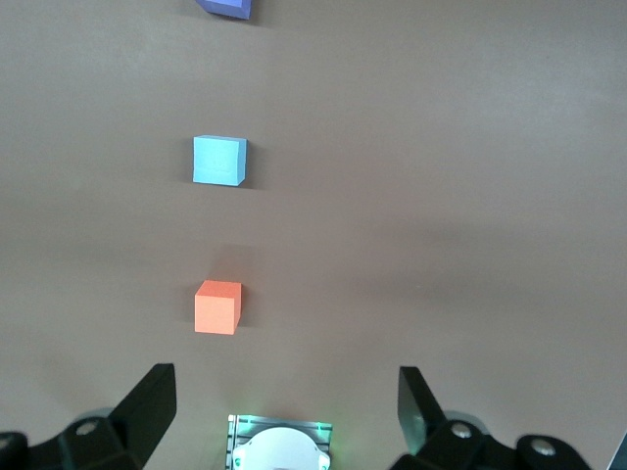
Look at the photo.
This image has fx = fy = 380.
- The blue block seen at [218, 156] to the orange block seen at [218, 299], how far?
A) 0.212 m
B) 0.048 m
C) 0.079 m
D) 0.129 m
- A
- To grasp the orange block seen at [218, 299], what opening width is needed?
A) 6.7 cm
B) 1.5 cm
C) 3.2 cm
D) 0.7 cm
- A
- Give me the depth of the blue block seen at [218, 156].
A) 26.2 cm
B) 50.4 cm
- B
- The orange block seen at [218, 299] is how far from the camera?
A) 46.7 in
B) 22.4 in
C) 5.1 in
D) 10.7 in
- B
